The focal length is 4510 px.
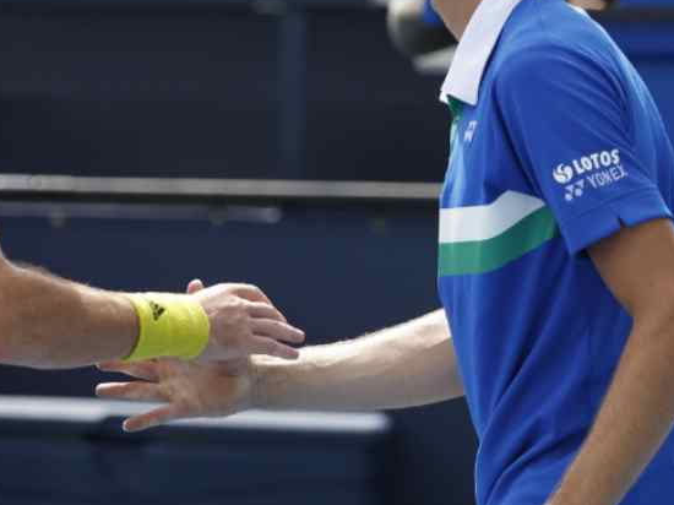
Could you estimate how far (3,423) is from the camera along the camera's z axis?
477 inches

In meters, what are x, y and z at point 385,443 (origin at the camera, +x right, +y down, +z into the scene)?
(0.13, 0.52, 12.20)

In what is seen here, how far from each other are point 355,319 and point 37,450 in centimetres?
112

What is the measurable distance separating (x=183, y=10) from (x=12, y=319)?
10.5 meters

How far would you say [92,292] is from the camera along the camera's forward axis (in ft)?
18.8

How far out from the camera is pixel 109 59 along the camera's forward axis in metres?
15.9

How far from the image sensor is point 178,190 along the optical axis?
500 inches

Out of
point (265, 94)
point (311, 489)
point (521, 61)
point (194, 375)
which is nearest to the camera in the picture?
point (521, 61)

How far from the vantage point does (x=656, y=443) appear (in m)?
5.23

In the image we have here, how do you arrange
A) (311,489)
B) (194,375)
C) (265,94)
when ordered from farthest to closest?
(265,94), (311,489), (194,375)

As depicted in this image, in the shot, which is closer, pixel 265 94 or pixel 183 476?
pixel 183 476

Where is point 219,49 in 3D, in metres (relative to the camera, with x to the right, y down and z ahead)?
(-0.41, -0.71, 15.86)

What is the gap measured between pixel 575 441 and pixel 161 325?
1.93 feet

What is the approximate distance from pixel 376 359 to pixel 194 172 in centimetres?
969

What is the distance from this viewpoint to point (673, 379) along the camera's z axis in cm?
521

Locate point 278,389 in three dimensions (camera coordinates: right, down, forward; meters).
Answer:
(-0.09, 0.20, 6.61)

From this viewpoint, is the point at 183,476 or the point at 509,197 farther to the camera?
the point at 183,476

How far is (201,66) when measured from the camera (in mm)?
15877

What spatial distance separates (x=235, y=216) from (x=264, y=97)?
10.3 ft

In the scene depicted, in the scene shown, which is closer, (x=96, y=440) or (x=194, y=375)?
(x=194, y=375)

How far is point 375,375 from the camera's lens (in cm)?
654

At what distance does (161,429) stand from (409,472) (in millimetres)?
1046

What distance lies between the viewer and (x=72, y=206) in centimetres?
1281
